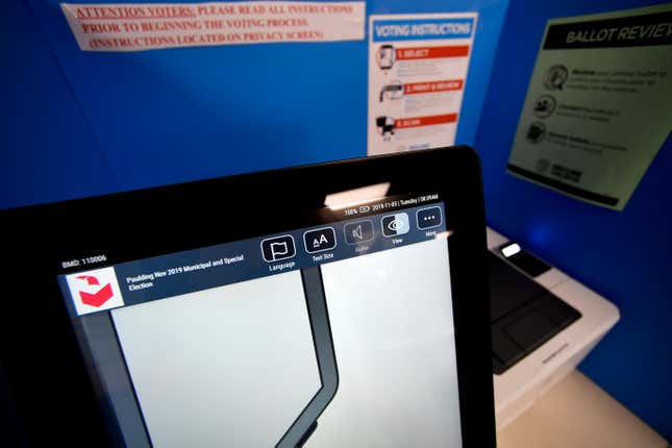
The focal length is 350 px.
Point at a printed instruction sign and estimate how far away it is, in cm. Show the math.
Position in the image: (417, 79)
Edge pixels: (397, 151), (433, 14)
Size in the image = √((433 − 397)² + (151 − 14)²) = 142 px
True size ≈ 27.7 cm
Distance = focal length × true size ÷ size in the image = 350 × 27.7 ÷ 142 = 68.3 cm
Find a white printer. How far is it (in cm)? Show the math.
Position in the image: (538, 324)
Edge pixels: (527, 407), (538, 259)
Size in the image = √((538 − 527)² + (407 − 259)²) = 148 px
True size ≈ 26.4 cm
Distance = focal length × true size ÷ size in the image = 350 × 26.4 ÷ 148 = 62.4 cm
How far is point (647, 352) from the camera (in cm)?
61.1
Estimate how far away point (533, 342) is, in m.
0.596
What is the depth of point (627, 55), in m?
0.553
